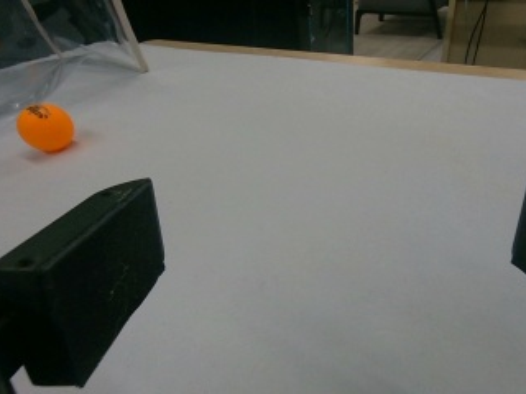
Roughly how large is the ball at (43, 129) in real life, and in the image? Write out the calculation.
Actual size ≈ 4.0 cm
Endpoints: (28, 145), (63, 110)
Size in the image = √((63 - 28)² + (145 - 110)²) = 49 px
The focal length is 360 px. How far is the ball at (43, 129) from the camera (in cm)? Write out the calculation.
Distance from the camera = focal length · actual size / size in the image = 360 · 4.0 / 49 = 29.4 cm
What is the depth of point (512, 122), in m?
0.299
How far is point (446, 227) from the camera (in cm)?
20.4
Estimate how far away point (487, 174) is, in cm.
24.2
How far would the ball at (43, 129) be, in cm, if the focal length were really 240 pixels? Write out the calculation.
Distance from the camera = focal length · actual size / size in the image = 240 · 4.0 / 49 = 19.6 cm
